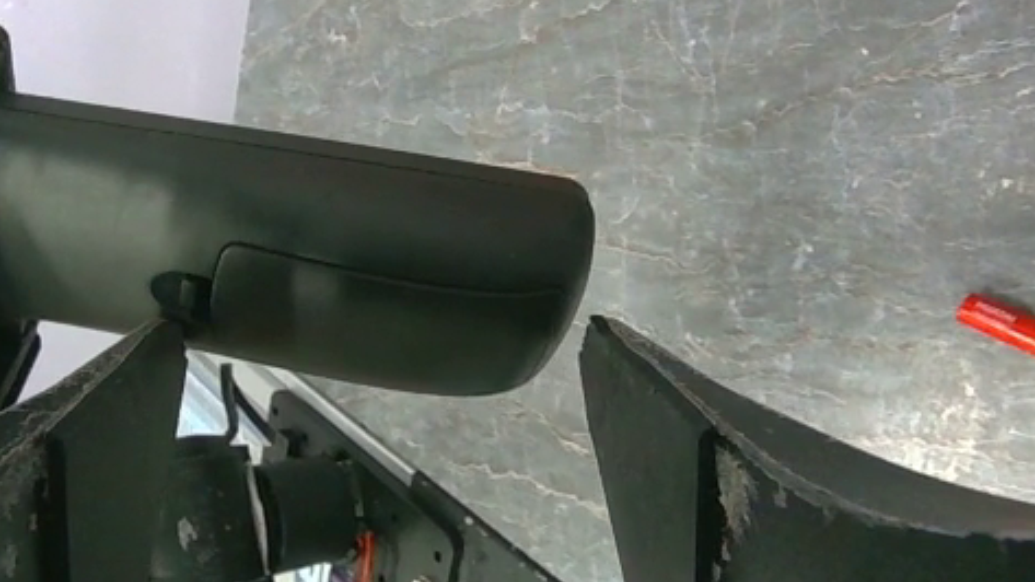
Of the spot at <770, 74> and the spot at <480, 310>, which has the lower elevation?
spot at <770, 74>
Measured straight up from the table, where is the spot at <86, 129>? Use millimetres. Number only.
258
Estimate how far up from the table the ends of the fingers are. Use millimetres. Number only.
214
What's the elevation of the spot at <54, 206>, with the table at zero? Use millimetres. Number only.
263
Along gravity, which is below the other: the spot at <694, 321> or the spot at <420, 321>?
spot at <694, 321>
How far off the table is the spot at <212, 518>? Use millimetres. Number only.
111
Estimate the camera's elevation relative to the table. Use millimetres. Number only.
303
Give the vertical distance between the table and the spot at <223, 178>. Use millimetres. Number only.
242
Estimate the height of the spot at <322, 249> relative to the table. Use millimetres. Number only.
230
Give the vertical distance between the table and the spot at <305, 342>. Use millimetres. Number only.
228
